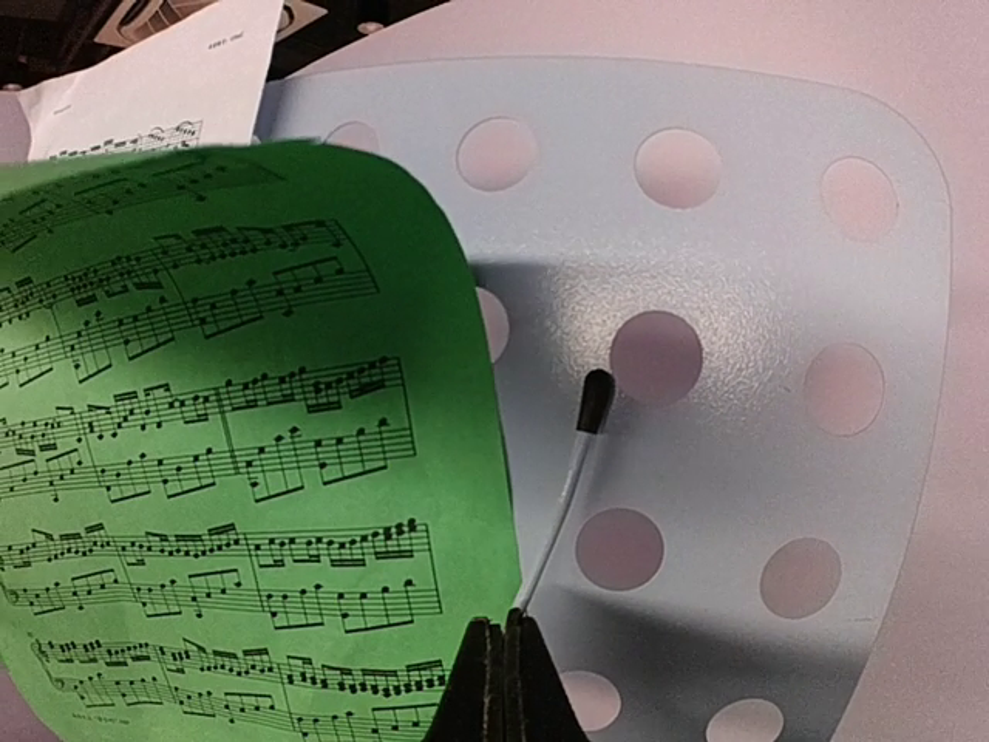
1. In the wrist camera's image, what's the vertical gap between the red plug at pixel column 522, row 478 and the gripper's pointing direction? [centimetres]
I can't spot any red plug.
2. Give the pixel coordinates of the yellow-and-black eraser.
I can't answer that: there isn't a yellow-and-black eraser in the photo.
